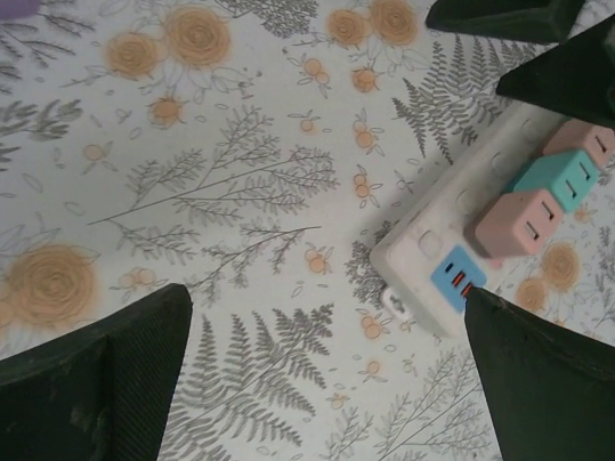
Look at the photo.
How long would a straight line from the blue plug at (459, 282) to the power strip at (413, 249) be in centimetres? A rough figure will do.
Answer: 4 cm
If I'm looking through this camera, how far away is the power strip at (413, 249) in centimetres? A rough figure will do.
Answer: 29 cm
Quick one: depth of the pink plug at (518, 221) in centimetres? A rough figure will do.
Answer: 26 cm
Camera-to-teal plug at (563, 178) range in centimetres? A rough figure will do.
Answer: 27 cm
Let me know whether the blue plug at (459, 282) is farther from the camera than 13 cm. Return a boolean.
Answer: true
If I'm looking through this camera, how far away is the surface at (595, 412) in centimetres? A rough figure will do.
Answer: 7 cm
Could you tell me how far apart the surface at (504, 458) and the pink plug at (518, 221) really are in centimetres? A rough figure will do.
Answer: 17 cm
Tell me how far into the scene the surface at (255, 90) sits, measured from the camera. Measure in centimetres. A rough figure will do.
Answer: 29 cm
